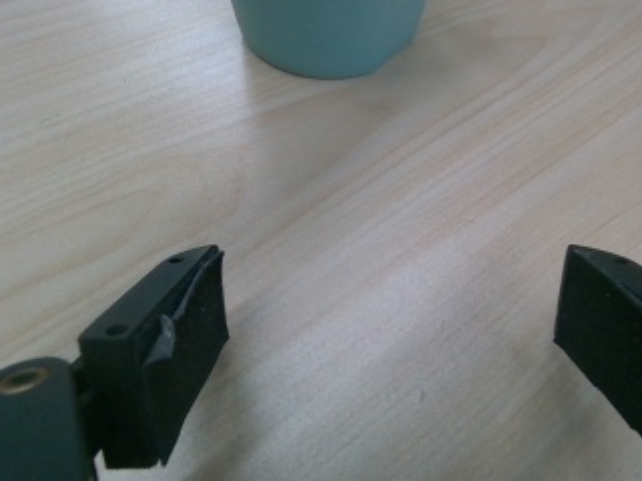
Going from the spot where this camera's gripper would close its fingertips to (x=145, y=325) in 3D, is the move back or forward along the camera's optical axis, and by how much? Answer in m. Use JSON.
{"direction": "back", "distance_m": 0.046}

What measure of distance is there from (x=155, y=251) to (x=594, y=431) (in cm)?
12.3

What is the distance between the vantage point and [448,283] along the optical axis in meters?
0.120

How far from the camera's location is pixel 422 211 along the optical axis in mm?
133

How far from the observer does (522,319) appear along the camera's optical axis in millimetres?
114

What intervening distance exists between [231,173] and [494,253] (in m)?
0.085

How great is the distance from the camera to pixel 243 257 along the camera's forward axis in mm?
125

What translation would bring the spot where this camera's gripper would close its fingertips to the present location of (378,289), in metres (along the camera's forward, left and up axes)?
(0.007, 0.001, -0.006)

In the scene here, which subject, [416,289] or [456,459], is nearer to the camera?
[456,459]

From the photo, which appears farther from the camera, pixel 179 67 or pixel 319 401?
pixel 179 67

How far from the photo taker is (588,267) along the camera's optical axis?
80 millimetres

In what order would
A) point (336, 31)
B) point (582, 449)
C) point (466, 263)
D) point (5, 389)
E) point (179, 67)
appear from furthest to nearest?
point (179, 67)
point (336, 31)
point (466, 263)
point (582, 449)
point (5, 389)

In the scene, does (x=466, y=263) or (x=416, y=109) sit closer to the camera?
(x=466, y=263)

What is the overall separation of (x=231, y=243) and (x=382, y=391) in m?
0.059

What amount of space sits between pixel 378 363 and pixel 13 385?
0.075 meters

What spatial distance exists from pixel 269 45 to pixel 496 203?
9.7 centimetres

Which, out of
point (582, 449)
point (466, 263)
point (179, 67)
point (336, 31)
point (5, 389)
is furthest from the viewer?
point (179, 67)

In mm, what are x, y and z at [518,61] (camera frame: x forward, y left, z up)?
(170, -79, 72)

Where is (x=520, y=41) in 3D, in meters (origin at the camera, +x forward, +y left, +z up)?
(0.177, -0.084, 0.084)

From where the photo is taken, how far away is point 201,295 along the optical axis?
3.27 inches

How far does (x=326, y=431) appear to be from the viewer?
102mm

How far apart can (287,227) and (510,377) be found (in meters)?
0.073

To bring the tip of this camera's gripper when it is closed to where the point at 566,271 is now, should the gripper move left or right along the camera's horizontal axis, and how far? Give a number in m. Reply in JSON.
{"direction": "right", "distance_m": 0.035}

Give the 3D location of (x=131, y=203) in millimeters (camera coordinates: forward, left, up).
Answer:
(135, 57, 11)

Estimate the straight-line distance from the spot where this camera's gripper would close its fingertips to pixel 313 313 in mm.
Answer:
22

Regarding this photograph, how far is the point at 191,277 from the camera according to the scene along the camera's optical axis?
8.2 centimetres

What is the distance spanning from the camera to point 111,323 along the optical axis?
6.6cm
